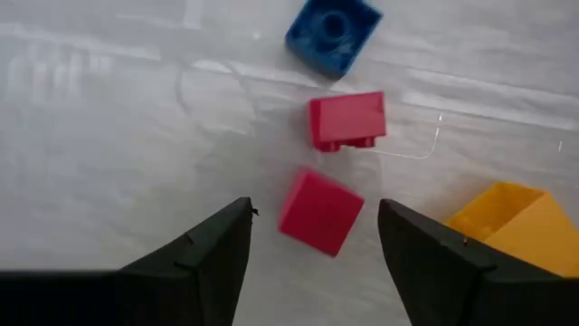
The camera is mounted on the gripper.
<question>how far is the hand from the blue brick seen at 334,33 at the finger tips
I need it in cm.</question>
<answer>The gap between the jaw tips and the blue brick seen at 334,33 is about 8.4 cm.</answer>
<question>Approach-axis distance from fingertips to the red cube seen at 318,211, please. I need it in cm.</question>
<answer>The gripper's remaining advance to be level with the red cube seen at 318,211 is 2.1 cm.</answer>
